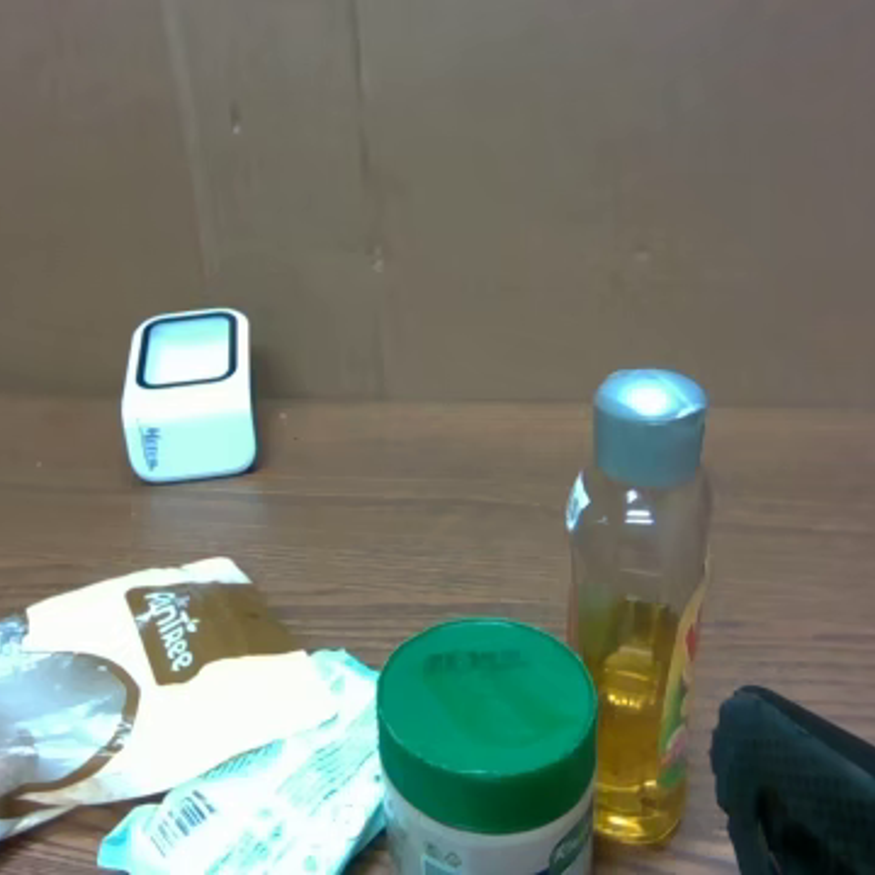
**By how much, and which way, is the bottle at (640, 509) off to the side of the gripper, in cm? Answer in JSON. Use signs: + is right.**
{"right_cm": 8.7}

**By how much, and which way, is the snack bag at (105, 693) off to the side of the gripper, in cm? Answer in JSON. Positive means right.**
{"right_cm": -9.6}

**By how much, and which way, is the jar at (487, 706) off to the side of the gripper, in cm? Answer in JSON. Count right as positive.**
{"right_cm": 4.2}

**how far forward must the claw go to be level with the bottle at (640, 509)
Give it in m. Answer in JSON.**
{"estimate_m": 0.128}

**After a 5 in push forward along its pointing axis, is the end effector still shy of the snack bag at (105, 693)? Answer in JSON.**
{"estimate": true}

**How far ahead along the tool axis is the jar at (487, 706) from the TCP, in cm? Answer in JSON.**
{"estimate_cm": 10.1}

